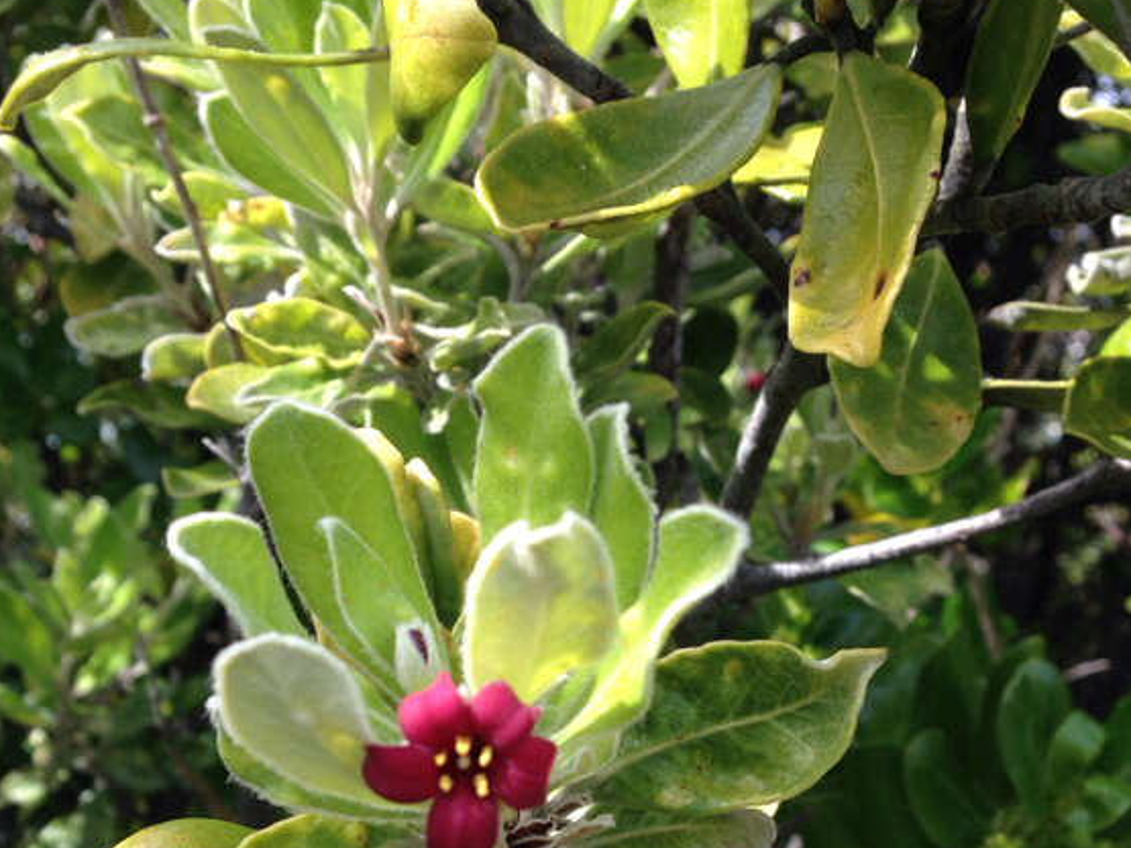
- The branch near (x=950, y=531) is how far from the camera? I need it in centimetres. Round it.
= 46
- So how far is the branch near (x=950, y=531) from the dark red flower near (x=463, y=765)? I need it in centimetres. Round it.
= 16
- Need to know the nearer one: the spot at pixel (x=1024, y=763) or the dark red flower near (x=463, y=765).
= dark red flower near (x=463, y=765)
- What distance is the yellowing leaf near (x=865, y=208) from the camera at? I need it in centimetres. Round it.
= 38
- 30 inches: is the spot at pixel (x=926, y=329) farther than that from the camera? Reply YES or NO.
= NO
